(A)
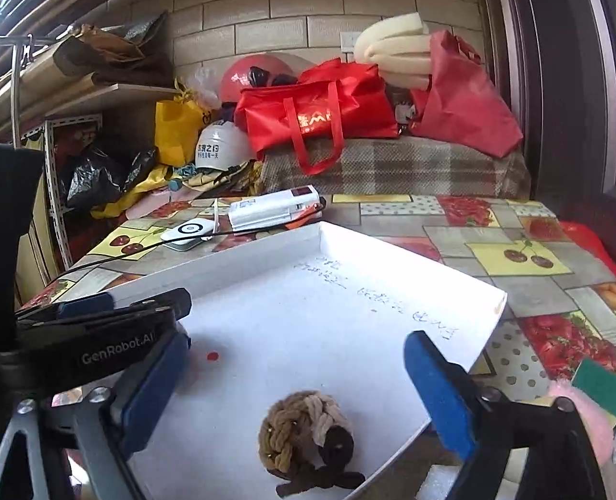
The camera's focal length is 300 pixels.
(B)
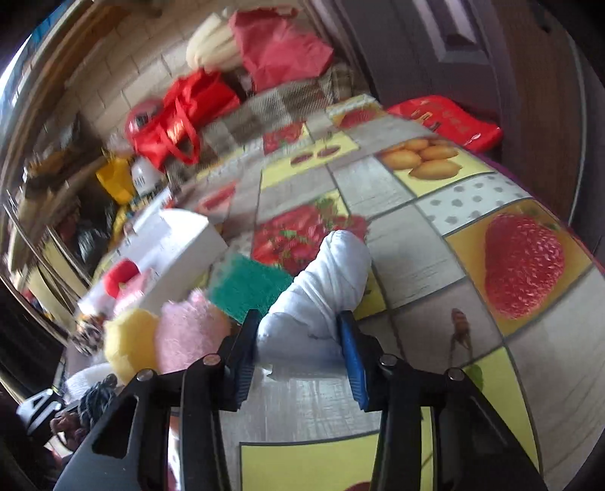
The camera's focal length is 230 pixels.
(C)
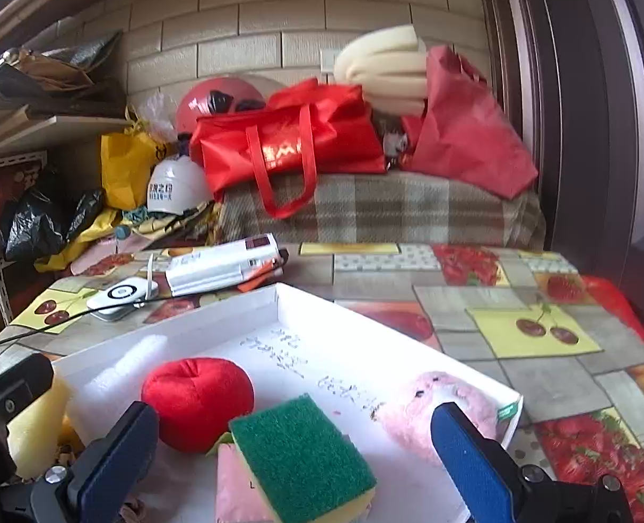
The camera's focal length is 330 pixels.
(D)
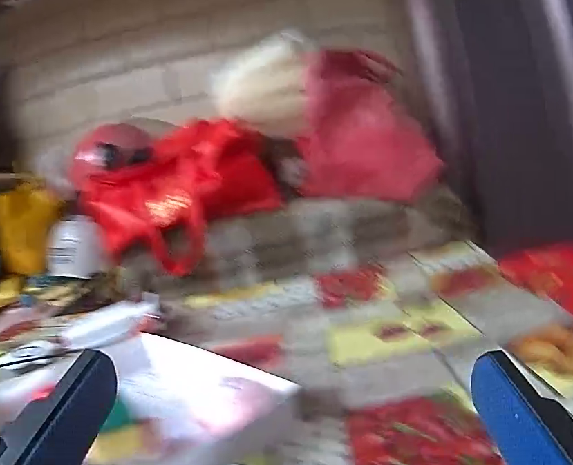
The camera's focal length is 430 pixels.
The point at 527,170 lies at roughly 77 cm from the camera.
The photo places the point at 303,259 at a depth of 83 cm.
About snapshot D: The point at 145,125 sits 102 cm from the camera.
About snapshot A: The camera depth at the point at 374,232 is 46 cm.
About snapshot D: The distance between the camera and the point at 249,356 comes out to 47 cm.
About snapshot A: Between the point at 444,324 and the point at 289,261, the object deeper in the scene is the point at 289,261.
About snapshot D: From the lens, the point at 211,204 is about 81 cm away.
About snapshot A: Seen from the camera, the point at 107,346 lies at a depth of 9 cm.
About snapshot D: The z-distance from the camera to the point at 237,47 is 112 cm.
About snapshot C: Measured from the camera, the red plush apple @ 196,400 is 15 cm away.
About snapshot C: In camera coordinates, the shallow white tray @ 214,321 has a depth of 27 cm.
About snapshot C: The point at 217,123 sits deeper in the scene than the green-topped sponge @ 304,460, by 54 cm.
